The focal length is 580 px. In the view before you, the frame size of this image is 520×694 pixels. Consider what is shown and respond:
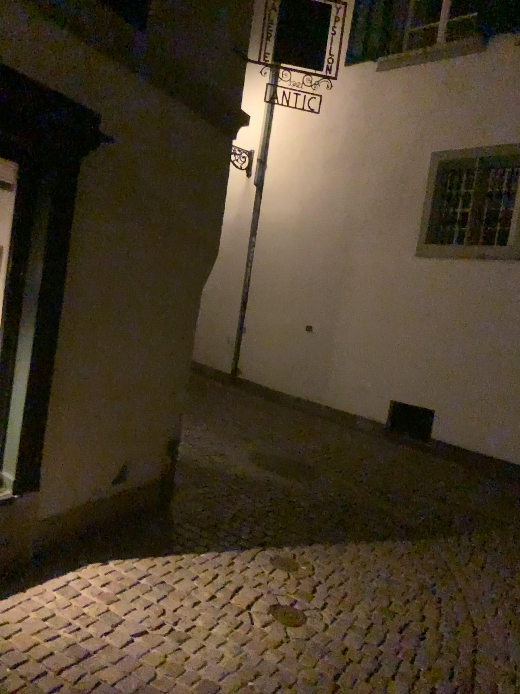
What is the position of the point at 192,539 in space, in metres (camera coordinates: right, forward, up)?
(-0.43, 3.77, -1.30)

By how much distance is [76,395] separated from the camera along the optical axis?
338cm

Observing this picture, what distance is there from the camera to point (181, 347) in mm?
4266

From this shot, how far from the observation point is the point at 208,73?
13.0ft

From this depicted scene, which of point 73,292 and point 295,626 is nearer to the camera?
point 295,626

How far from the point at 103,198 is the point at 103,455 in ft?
5.20

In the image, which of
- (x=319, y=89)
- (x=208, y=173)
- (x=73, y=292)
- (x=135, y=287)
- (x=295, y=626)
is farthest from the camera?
(x=319, y=89)

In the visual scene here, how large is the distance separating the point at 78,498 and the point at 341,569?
1.71 m

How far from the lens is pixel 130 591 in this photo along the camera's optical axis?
3.02 meters

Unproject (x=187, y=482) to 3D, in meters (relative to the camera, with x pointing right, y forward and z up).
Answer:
(-0.59, 4.76, -1.17)

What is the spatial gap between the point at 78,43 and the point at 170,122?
837 millimetres

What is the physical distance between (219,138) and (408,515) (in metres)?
3.41

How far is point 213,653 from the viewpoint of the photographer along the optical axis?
265 centimetres

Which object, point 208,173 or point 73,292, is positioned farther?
point 208,173

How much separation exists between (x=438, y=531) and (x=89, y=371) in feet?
10.0

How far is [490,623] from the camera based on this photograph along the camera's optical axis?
11.1ft

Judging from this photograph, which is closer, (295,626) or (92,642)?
(92,642)

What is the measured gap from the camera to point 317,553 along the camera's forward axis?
153 inches

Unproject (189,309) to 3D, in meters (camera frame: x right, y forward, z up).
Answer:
(-0.51, 4.26, 0.22)

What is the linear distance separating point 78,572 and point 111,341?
4.34 ft

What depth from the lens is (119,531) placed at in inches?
146

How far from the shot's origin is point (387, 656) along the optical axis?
2.86m

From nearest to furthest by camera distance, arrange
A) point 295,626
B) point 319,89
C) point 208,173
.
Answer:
point 295,626, point 208,173, point 319,89
